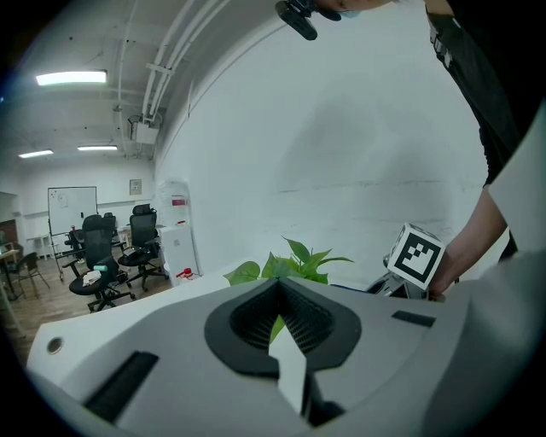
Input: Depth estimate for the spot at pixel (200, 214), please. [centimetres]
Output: Its depth is about 96.5 cm.
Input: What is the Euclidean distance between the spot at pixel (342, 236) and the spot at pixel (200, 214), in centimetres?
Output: ~100.6 cm
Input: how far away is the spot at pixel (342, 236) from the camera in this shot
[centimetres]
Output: The camera is 38.2 cm from the spot at pixel (342, 236).
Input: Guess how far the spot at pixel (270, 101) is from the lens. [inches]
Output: About 18.4 in.
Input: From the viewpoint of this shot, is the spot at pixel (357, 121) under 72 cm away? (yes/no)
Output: yes
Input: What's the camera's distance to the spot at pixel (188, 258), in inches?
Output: 44.9 in from the camera.
